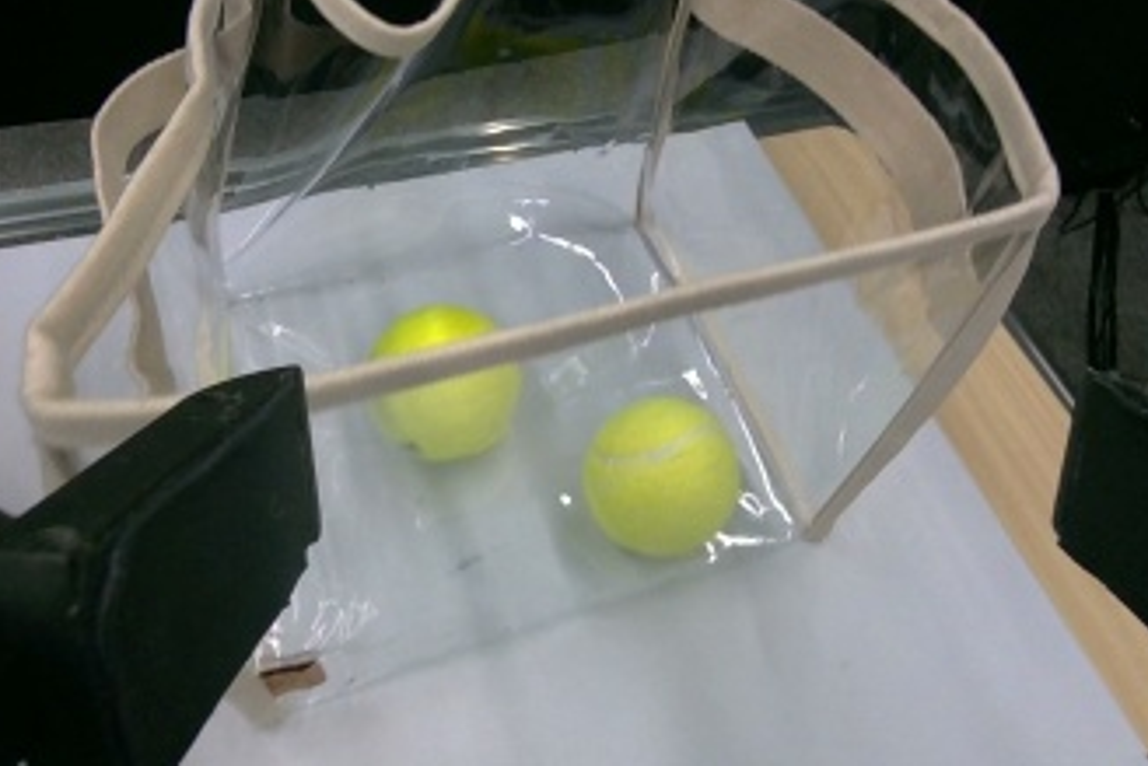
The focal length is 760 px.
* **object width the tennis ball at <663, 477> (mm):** 62
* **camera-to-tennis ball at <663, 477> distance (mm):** 295
